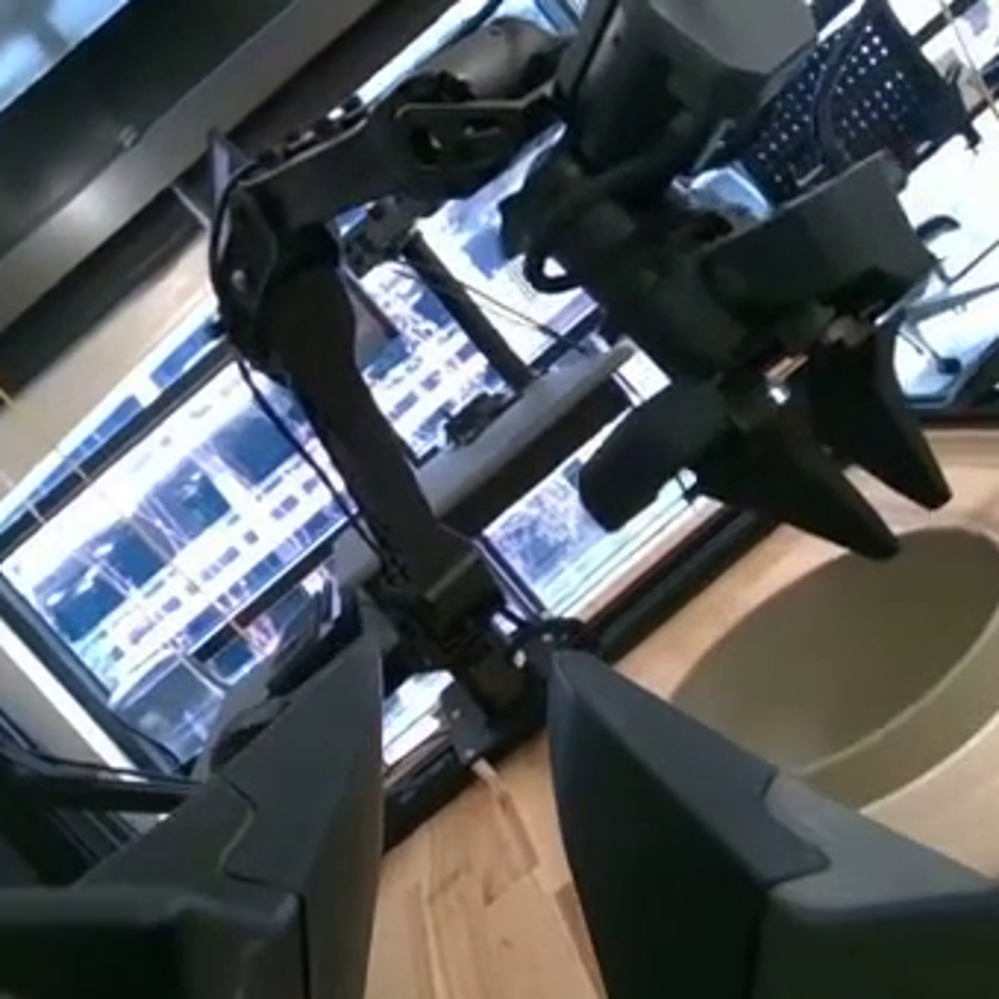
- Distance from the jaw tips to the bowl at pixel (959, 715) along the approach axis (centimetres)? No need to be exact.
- 16 centimetres
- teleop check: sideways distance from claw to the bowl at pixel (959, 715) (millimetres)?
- Right by 169 millimetres
